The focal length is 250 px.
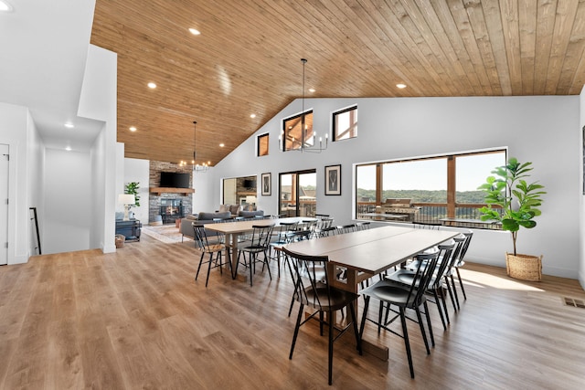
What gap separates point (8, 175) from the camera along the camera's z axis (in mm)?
4484

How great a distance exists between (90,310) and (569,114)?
22.6 feet

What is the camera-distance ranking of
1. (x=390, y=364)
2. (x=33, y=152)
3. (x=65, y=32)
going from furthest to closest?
(x=33, y=152) → (x=65, y=32) → (x=390, y=364)

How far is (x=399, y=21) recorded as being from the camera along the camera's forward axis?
2.62 m

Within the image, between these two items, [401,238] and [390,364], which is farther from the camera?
[401,238]

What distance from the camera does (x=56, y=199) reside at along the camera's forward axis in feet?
24.5

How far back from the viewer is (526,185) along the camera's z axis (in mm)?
4117

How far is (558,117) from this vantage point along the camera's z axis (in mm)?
3914

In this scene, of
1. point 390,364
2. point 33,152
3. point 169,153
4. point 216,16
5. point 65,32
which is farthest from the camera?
point 169,153

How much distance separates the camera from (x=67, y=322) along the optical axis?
2500 mm

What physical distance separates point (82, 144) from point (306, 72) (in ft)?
21.8

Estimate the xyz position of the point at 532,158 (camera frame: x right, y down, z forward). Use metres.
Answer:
(3.88, -0.59, 4.11)

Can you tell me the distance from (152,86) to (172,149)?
13.2 ft

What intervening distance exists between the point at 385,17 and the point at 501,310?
11.1 feet

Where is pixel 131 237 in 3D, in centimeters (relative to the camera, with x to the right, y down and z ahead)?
(-449, 119, 708)

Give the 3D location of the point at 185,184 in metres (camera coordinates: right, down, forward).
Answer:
(-4.86, -0.50, 11.52)

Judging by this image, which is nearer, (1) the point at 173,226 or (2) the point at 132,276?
(2) the point at 132,276

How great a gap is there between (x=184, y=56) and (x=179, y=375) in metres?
5.39

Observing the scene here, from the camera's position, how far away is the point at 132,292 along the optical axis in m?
3.29

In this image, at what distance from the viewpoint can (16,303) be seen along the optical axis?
290cm

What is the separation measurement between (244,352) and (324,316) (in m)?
0.90

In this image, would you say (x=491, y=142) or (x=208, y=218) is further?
(x=208, y=218)

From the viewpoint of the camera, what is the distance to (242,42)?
435cm
